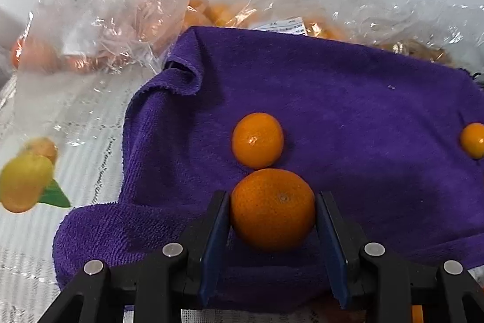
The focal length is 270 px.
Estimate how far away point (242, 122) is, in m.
0.16
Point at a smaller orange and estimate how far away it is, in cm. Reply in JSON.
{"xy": [475, 136], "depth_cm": 19.8}
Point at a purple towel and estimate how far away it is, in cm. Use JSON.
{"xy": [373, 122], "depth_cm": 22.0}
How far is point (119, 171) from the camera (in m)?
0.15
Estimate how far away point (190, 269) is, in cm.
6.9
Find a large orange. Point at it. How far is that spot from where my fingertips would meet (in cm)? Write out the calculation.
Where the fingertips would meet: pixel (272, 200), depth ≈ 13.1 cm
Large orange: pixel (273, 212), depth ≈ 10.5 cm
Forward = object depth - fingertip depth = 10.5 - 13.1 = -2.6 cm
Right of the fingertips ≈ 0.0 cm
Down from the fingertips ≈ -0.2 cm
Distance = sqrt(forward^2 + right^2 + down^2) = sqrt((-2.6)^2 + 0.0^2 + (-0.2)^2) = 2.6 cm
